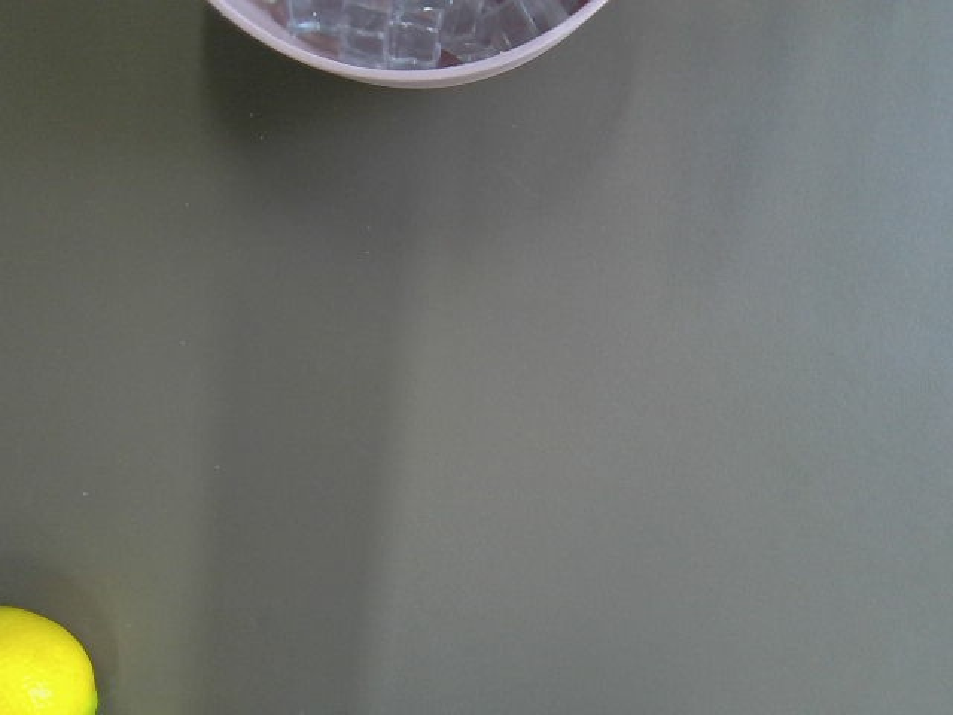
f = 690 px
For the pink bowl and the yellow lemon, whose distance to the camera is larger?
yellow lemon
